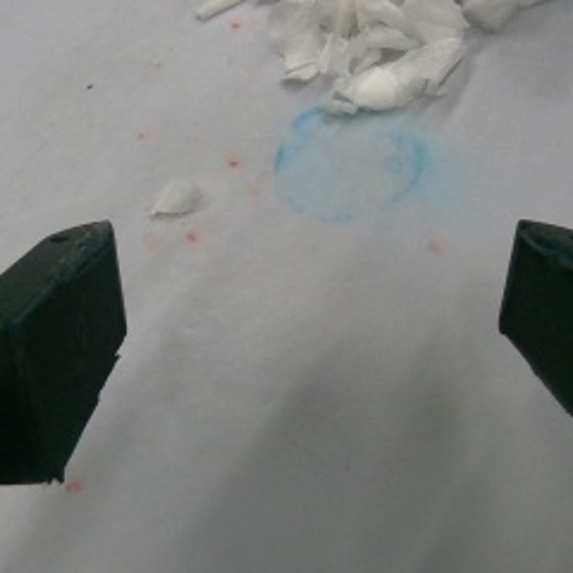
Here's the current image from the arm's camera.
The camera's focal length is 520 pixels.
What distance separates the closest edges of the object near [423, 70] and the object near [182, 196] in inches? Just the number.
2
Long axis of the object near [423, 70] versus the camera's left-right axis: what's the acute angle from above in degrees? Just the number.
27
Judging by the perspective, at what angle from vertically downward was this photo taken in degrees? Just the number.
32
